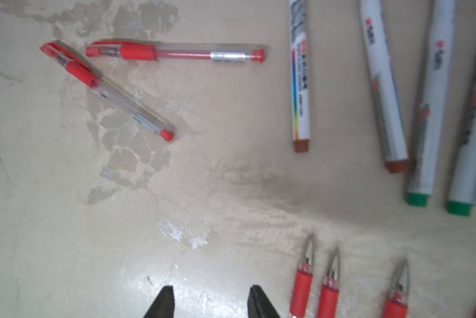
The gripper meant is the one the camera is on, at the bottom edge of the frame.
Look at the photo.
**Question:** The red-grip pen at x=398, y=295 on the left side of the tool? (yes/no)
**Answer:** no

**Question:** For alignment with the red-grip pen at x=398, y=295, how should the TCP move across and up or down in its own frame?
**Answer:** right 11.9cm, down 3.1cm

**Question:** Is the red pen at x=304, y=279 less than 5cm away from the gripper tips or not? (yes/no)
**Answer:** no

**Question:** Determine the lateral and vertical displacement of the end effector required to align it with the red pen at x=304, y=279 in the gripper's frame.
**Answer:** right 6.5cm, down 3.5cm

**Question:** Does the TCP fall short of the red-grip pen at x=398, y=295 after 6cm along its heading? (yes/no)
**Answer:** no

